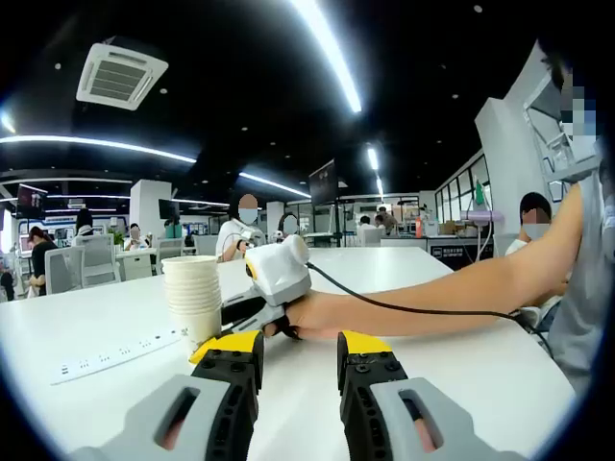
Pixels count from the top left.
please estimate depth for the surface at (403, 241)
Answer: Approx. 2.8 m.
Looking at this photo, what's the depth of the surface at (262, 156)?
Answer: Approx. 4.4 m.
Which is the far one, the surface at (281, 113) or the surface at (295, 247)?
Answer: The surface at (281, 113).
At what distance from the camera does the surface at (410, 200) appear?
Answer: Approx. 5.7 m.
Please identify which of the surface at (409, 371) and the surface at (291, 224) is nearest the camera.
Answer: The surface at (409, 371).
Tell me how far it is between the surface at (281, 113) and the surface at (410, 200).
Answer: Approx. 4.7 m.
